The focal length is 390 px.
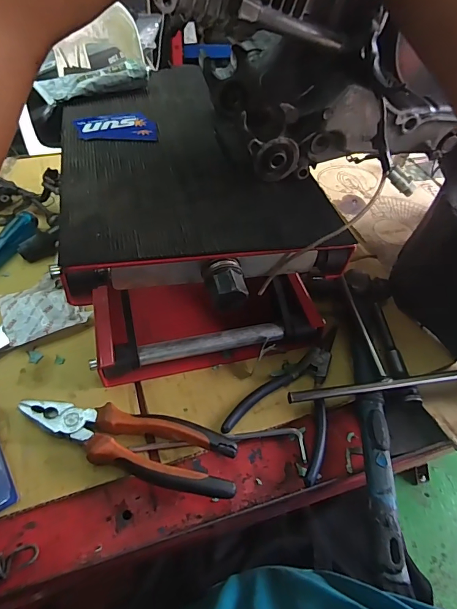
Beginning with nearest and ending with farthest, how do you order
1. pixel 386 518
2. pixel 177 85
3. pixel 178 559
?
pixel 386 518, pixel 177 85, pixel 178 559

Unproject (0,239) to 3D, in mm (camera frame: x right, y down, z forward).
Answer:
(-278, -79, 472)

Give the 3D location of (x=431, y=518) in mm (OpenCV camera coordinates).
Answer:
(504, 530, 961)

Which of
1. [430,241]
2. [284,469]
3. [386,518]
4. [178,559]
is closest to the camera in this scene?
[386,518]

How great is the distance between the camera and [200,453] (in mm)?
349

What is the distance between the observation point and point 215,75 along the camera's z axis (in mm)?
401

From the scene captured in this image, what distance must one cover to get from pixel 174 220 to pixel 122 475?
0.218 meters

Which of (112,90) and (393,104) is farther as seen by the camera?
(112,90)

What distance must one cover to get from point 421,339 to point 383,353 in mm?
64

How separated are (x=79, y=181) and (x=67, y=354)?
0.178 metres

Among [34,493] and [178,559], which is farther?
[178,559]

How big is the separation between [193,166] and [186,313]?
0.148m

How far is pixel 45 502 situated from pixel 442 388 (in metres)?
0.388

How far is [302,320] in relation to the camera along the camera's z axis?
1.332 feet

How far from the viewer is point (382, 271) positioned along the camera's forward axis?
506mm

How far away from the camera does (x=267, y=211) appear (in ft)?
1.074

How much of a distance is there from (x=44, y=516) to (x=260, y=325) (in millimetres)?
254

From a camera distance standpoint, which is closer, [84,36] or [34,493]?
[34,493]

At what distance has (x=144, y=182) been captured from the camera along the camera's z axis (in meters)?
0.331

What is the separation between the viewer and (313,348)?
1.355 feet

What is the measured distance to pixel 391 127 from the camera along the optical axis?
1.113 feet

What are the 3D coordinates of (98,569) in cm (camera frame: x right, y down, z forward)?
(-25.8, 52.8, 77.1)

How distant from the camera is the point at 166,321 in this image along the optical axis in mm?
413
